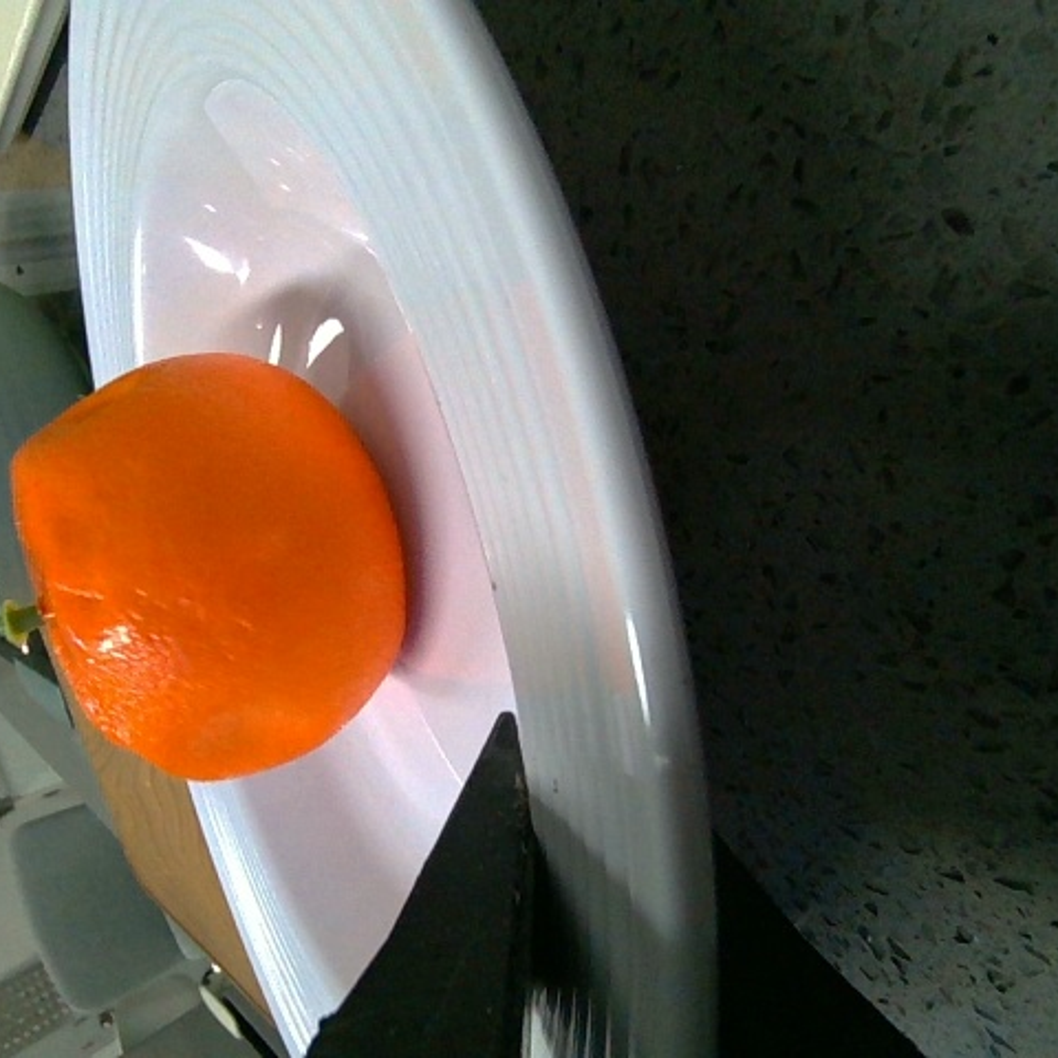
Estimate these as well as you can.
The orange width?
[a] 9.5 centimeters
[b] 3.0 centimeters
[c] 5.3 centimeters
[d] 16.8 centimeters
c
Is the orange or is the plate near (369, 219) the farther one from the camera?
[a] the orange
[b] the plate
a
